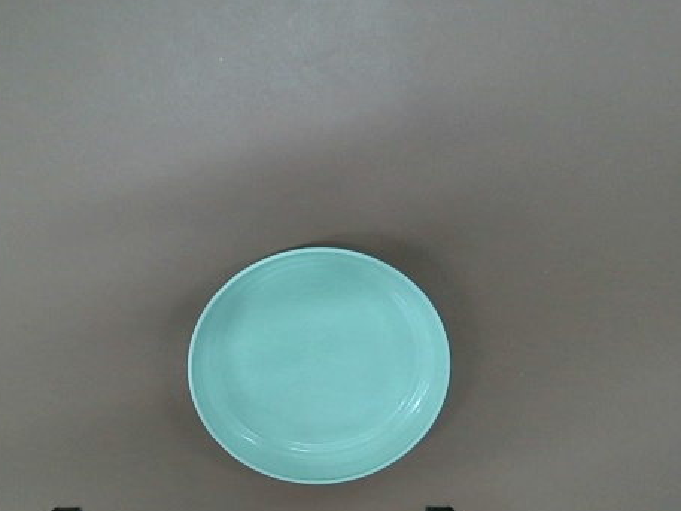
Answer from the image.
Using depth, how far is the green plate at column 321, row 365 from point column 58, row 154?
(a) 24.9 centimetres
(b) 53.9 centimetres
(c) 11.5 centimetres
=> a
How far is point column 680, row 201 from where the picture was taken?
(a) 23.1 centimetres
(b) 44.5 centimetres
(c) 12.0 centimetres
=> b
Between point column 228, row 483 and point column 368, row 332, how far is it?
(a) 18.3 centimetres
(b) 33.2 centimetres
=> a
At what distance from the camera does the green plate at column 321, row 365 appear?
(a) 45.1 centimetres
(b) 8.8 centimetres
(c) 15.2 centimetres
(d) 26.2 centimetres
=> a
